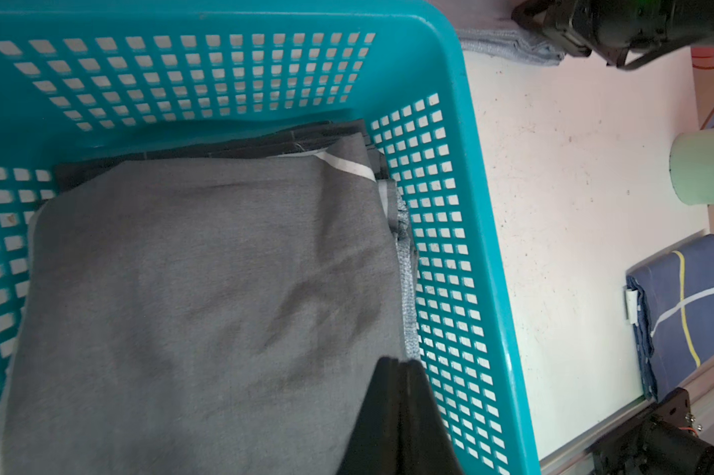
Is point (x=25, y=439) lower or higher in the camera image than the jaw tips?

lower

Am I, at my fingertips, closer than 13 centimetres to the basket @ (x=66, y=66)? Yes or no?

no

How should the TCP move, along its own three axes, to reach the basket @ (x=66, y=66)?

15.0 centimetres to the left / 6.6 centimetres up / 9.7 centimetres forward

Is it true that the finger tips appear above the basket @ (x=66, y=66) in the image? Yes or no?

no

